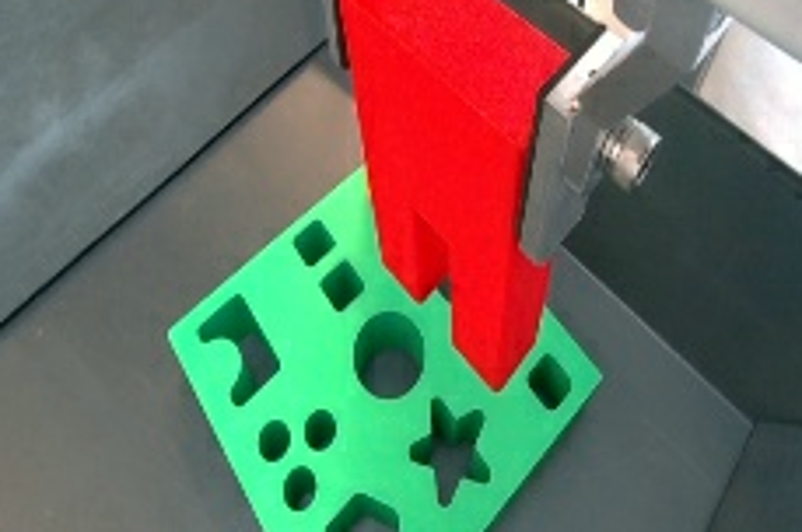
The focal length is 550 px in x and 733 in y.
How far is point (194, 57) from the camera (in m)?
0.534
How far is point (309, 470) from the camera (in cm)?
36.8
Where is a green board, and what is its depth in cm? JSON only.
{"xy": [365, 449], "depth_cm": 37.2}
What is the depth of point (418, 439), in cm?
37.5
